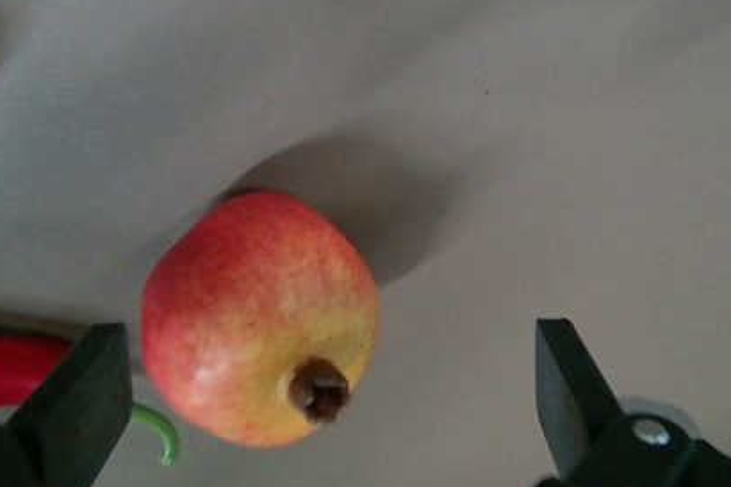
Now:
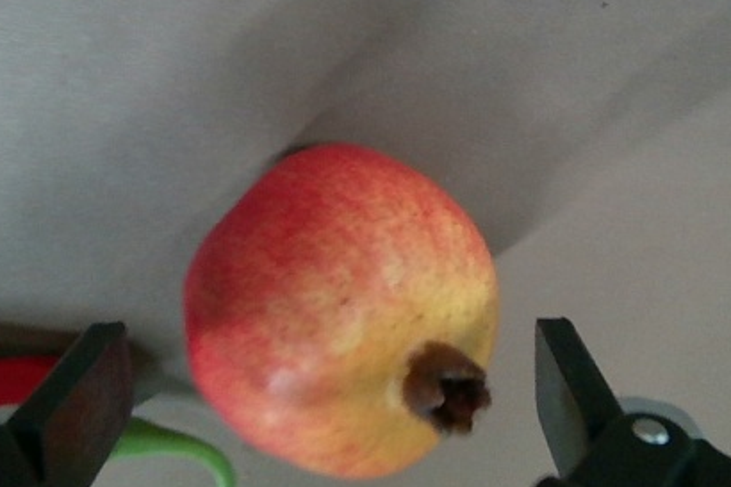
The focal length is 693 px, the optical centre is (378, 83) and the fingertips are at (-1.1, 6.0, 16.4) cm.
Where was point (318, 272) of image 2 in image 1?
[234, 301]
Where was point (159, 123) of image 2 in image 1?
[133, 163]
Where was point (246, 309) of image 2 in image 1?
[182, 323]
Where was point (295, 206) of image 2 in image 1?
[225, 246]
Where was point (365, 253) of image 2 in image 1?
[270, 290]
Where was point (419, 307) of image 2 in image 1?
[306, 331]
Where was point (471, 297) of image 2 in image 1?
[349, 324]
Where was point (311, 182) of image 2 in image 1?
[240, 228]
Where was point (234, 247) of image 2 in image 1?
[179, 273]
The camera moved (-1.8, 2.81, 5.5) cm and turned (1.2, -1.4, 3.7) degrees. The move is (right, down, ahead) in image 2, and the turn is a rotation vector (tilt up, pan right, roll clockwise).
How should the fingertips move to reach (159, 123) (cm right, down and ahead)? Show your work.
Match in image 1: (133, 163)
Lens distortion: small
Without the rotation = (133, 163) rotated by (-1.2, 1.4, -3.7) degrees = (157, 192)
Parallax in y = 192 - 123 = 69 px
Pixels from centre = 192 - 83 = 109 px
Depth = (focal length * move down - pixels from centre * move ahead) / parallax = (693 * 2.81 - 109 * 5.5) / 69 = (1947.33 - 599.5) / 69 = 1347.83 / 69 = 19.5 cm
Right of the camera = (x - centre x) * depth / focal length = (159 - 378) * 19.5 / 693 = -6.2 cm
Down from the camera = (y - centre y) * depth / focal length = (123 - 83) * 19.5 / 693 = 1.1 cm
Offset = (right, down, depth) - fingertips = (-6.2, 1.1, 19.5) - (-1.1, 6.0, 16.4) = (-5.1, -4.9, 3.1) cm
Would the fingertips close on that exact spot? no
